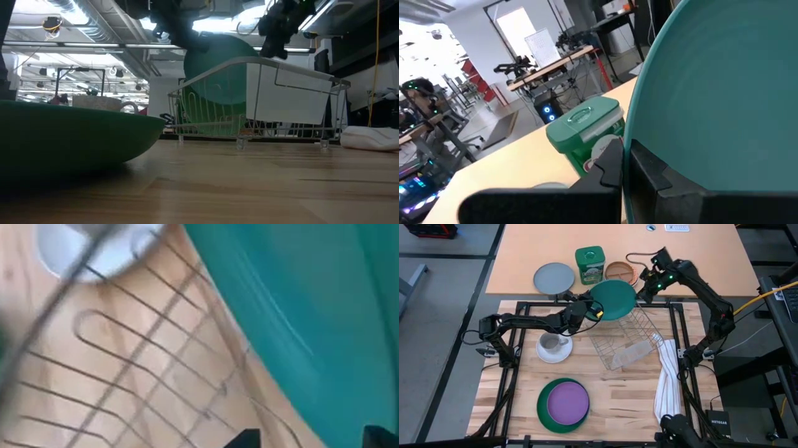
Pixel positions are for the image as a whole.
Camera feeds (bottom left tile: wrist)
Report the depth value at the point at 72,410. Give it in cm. It's about 51.0cm away.
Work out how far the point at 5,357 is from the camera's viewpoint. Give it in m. It's 0.587m away.
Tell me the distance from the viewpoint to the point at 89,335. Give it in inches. About 21.1in.
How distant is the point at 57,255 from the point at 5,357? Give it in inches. Straight line: 5.7in.
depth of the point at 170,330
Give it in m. Maybe 0.483m.
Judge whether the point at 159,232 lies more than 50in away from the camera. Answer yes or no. No
